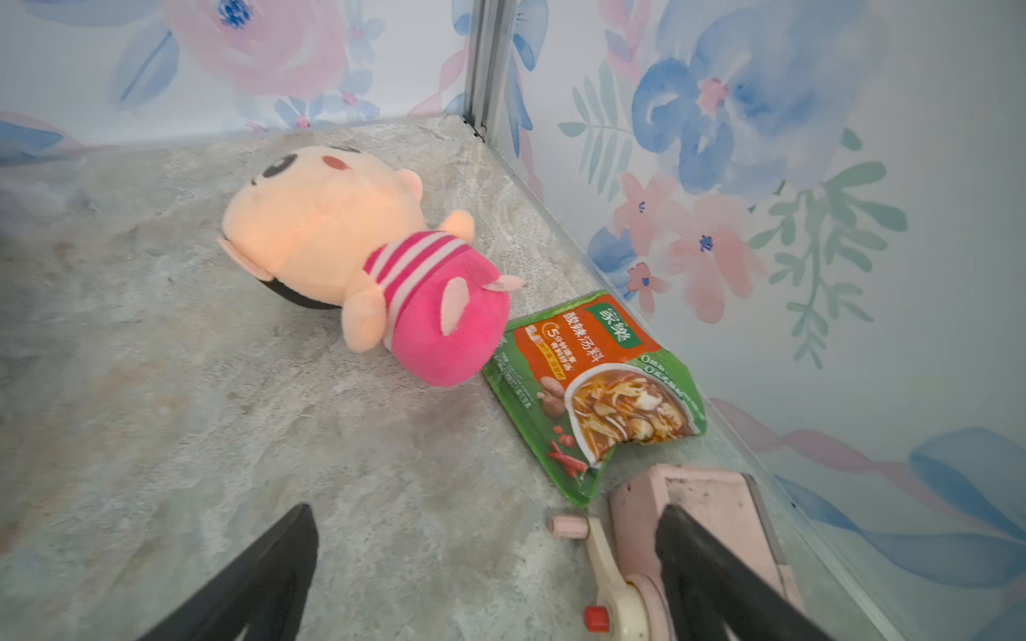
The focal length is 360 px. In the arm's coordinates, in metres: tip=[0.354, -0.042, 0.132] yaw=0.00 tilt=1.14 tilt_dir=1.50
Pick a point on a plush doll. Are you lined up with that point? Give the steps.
Plush doll: at (356, 249)
Spot straight below the gripper: (456, 578)
Gap right in the image ≈ -0.074 m
Gap up in the image ≈ 0.141 m
Image right, in the arm's axes = (cos(yaw), sin(yaw)) = (cos(0.00), sin(0.00)) = (1.000, 0.000)
Image up, in the arm's axes = (-sin(yaw), cos(yaw)) = (0.000, 1.000)
Move = gap right · image right + gap up · image up = -0.074 · (1.000, 0.000) + 0.141 · (0.000, 1.000) = (-0.074, 0.141) m
Goal = tip + move = (0.354, -0.042) + (-0.074, 0.141) = (0.280, 0.099) m
Distance to move = √((-0.074)² + 0.141²) = 0.159 m
Lined up (within 0.02 m)? 0.159 ≥ 0.02, so no
